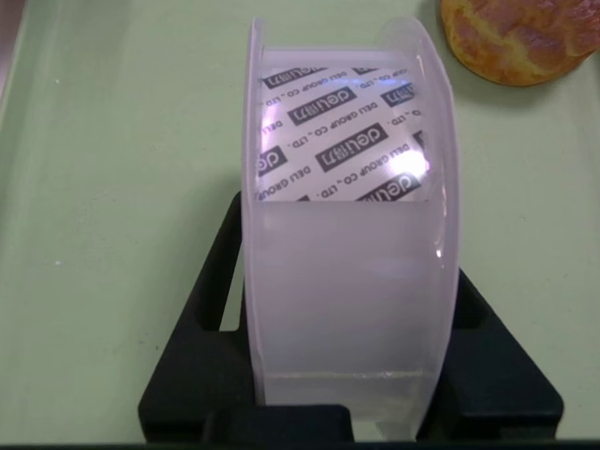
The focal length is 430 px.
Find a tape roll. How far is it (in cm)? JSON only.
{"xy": [350, 147], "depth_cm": 8.8}
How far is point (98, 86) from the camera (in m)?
0.192
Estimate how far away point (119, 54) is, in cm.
19.8
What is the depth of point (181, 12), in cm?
20.5
